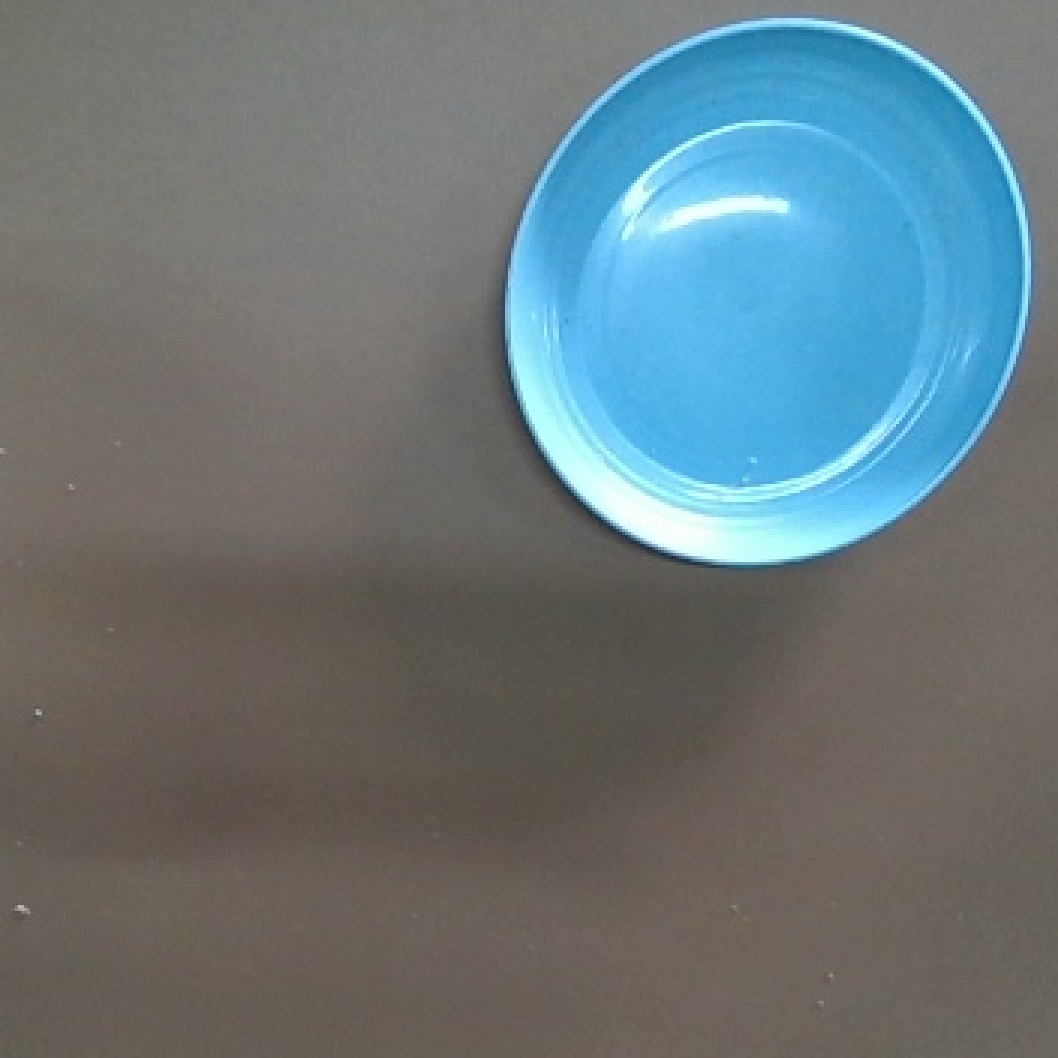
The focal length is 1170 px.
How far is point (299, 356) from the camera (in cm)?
47.6
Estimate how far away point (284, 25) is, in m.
0.438
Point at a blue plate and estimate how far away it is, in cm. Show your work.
Pixel: (773, 253)
Edge pixels: (509, 293), (1029, 293)
Span in the image = 1029 − 509 = 520 px
True span ≈ 19.7 cm
Depth = focal length × true span / span in the image = 1170 × 19.7 / 520 = 44.3 cm
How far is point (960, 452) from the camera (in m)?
0.454
